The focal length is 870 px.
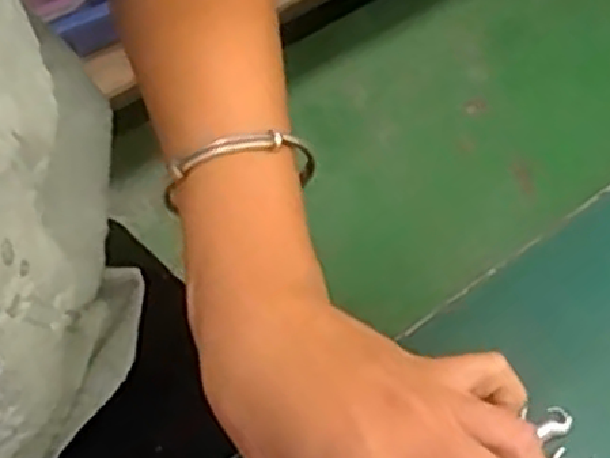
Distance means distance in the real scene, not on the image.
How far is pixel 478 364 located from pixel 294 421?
0.071m

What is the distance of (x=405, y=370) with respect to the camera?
0.297 m

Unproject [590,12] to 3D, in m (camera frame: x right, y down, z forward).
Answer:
(0.434, -0.329, 1.272)

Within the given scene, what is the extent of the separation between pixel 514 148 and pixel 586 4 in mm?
271

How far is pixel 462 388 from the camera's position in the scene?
0.301m

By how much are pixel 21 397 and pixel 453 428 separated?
14.5cm

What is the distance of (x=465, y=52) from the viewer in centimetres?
130.3

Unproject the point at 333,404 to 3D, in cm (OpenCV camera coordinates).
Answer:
(1.0, 5.6, 28.0)

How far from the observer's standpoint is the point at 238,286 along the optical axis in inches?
12.29

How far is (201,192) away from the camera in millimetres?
338

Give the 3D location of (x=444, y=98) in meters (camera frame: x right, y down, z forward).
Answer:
(0.209, -0.194, 1.263)

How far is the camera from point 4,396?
294 mm

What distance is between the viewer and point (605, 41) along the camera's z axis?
4.093 feet

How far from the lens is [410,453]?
0.889 feet

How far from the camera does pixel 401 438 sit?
272mm

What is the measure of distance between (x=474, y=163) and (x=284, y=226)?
910mm
